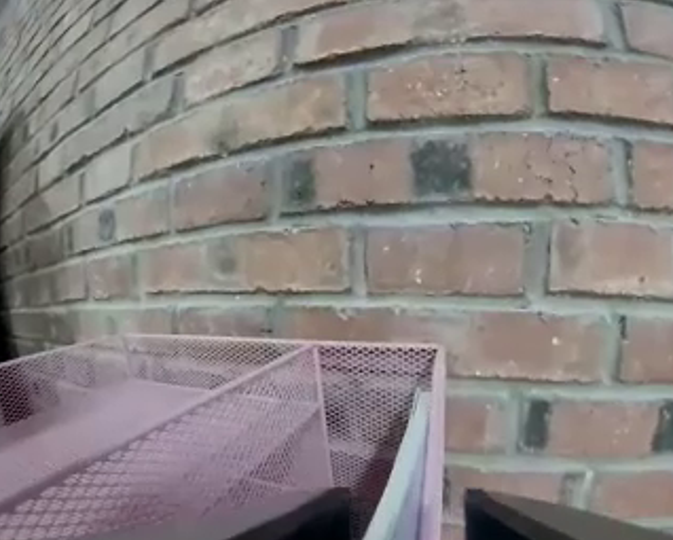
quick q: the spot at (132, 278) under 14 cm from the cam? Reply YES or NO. NO
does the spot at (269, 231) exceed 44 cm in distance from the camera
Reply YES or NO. NO
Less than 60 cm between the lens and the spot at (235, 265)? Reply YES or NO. YES
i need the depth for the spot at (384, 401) about 21.8 cm
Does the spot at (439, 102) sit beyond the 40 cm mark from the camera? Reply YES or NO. NO
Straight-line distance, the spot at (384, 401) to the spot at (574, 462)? about 15.1 cm
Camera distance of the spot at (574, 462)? about 16.0 cm
